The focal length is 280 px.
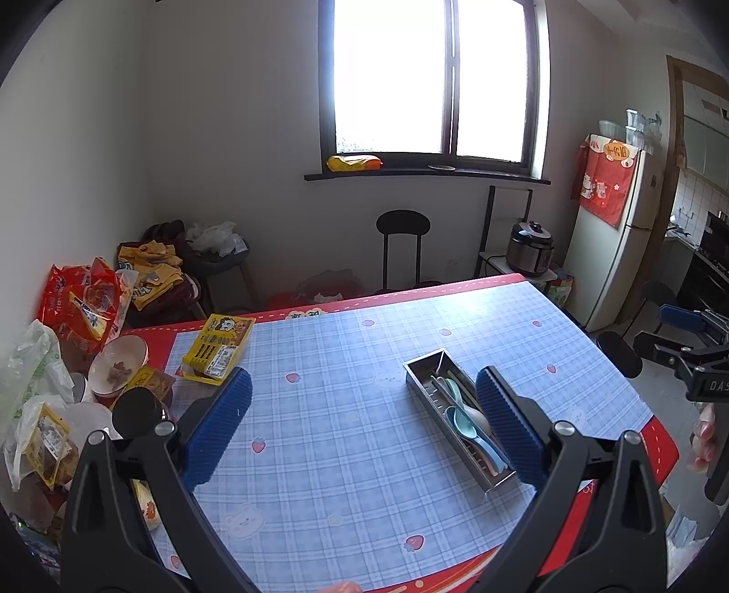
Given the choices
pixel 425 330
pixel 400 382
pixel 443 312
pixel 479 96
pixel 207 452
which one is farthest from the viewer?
pixel 479 96

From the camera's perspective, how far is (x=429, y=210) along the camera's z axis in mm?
1429

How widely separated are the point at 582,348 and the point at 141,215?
1643 mm

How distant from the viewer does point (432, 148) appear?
138.1cm

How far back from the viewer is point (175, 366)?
51.8cm

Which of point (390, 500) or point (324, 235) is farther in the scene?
point (324, 235)

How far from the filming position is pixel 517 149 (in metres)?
1.496

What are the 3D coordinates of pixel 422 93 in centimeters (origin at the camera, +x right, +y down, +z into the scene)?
(30.7, -105.4, 118.5)

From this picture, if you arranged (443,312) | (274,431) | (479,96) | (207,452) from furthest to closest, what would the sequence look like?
(479,96) > (443,312) > (274,431) > (207,452)

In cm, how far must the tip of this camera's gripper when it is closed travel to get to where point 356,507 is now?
33.0

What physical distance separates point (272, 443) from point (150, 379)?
29.5 cm

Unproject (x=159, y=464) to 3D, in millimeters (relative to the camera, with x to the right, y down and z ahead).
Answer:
(-54, 45, 48)

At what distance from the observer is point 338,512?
0.309 meters

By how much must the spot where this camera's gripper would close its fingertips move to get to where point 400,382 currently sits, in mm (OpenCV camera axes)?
(69, 134, 385)

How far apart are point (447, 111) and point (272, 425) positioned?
5.245 feet

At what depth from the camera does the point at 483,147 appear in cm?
144.7

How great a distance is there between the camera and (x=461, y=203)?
57.17 inches

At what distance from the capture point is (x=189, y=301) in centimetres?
80.2

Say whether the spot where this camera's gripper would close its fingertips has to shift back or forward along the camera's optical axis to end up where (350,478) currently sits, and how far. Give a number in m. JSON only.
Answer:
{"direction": "forward", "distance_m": 0.227}

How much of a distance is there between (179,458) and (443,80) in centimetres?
169.2

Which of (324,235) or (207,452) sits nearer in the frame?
(207,452)

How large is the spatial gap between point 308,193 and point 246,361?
2.990ft

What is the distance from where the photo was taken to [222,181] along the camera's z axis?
108.3 centimetres

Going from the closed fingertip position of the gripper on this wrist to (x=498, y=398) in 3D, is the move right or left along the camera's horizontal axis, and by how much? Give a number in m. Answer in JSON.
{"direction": "right", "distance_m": 0.049}

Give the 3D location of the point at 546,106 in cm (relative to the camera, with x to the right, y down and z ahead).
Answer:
(117.1, -120.0, 122.1)

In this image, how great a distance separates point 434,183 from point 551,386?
116.9 centimetres

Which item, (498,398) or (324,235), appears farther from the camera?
(324,235)
